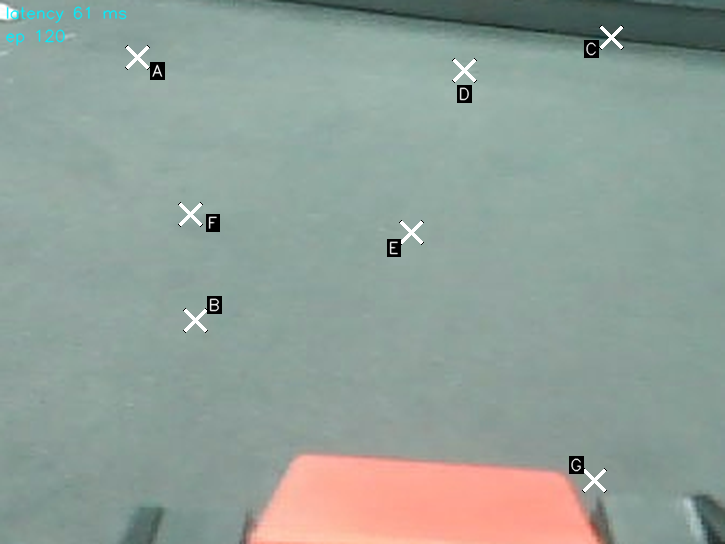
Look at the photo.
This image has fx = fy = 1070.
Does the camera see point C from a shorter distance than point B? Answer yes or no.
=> No.
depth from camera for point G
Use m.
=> Roughly 0.531 m.
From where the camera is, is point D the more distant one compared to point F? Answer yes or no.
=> Yes.
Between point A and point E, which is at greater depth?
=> Point A.
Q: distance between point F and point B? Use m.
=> Roughly 0.138 m.
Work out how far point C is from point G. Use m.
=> Roughly 0.617 m.
